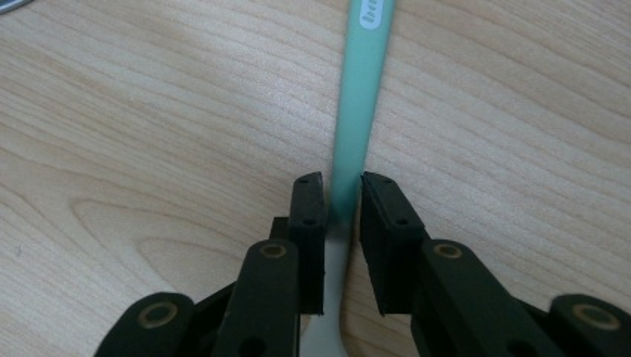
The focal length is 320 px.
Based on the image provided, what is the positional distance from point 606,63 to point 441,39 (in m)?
0.057

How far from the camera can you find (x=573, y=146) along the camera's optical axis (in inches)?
4.42

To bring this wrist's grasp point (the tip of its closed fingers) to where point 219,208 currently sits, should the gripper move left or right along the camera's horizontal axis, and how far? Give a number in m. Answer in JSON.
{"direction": "left", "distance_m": 0.043}

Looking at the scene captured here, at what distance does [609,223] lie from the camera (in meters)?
0.112

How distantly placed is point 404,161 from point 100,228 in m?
0.113

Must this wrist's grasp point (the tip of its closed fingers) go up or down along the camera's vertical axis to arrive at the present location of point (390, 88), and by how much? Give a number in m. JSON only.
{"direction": "up", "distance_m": 0.039}

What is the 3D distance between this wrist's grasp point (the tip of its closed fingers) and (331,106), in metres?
0.033

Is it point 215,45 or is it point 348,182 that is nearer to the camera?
point 348,182

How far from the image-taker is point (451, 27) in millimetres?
114

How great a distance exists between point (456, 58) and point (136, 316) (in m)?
0.120

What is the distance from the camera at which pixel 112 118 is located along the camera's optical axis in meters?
0.119

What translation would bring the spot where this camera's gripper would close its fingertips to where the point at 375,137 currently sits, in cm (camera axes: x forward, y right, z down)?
(0.1, 1.2, -2.1)

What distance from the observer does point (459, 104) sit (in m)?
0.114

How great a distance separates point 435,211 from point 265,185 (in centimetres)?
6.1

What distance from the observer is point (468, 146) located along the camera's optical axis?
0.374 feet

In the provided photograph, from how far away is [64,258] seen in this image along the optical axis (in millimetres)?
119

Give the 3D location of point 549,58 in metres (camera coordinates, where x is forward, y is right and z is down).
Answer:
(0.113, 0.083, -0.042)

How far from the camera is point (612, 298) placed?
0.112 meters

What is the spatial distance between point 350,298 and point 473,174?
6.1 cm

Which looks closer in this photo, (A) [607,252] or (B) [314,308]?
(B) [314,308]

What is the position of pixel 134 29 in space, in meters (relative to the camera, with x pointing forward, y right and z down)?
(0.119, -0.067, -0.055)

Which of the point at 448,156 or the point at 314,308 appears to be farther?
the point at 448,156

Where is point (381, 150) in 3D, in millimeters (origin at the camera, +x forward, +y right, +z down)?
(113, 23, -9)

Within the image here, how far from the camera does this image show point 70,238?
0.390 feet

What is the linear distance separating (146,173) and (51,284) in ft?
0.180
